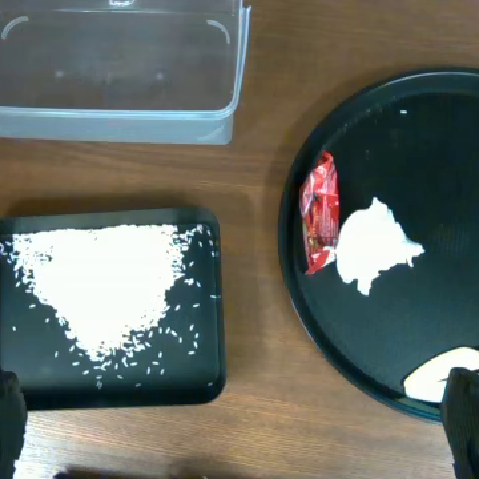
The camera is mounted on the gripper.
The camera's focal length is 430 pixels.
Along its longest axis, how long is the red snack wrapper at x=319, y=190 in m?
Somewhere around 0.103 m.

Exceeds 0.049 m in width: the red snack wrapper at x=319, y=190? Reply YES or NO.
NO

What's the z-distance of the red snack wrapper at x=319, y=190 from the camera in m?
Estimated at 0.422 m.

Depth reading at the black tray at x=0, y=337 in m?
Around 0.443 m.

